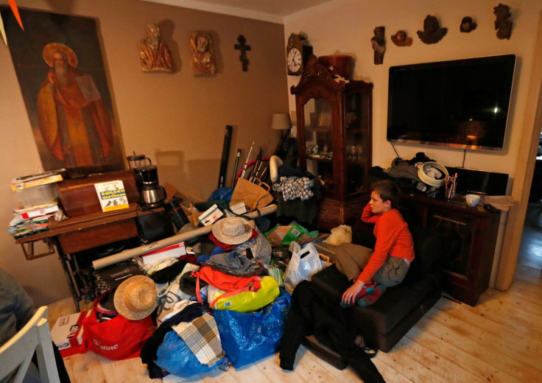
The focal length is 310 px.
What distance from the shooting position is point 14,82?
7.05ft

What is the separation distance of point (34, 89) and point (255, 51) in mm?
1947

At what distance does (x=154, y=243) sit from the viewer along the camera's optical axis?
225 centimetres

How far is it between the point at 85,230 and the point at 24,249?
0.44 metres

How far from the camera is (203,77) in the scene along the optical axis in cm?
292

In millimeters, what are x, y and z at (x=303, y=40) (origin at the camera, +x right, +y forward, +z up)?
(327, 3174, 1546)

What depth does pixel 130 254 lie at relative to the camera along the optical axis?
7.13 feet

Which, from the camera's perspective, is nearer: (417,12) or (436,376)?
(436,376)

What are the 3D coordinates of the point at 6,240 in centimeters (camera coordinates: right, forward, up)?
(-193, 228, -36)

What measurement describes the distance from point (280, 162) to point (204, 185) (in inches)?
32.3

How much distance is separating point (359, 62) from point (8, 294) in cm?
284

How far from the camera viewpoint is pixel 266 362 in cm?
180

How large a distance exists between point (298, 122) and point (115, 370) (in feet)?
7.66

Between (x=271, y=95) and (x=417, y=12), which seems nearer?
(x=417, y=12)

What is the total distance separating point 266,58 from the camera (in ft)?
10.8

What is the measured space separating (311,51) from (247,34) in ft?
2.19

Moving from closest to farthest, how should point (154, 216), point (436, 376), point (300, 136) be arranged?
point (436, 376) < point (154, 216) < point (300, 136)

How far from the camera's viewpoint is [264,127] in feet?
11.2

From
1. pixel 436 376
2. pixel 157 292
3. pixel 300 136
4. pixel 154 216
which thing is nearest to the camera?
pixel 436 376

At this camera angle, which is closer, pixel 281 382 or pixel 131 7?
pixel 281 382

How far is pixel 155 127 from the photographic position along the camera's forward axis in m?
2.73

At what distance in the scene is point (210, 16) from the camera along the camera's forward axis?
286 cm

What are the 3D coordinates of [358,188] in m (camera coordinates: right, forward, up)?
(0.79, 2.80, 0.02)
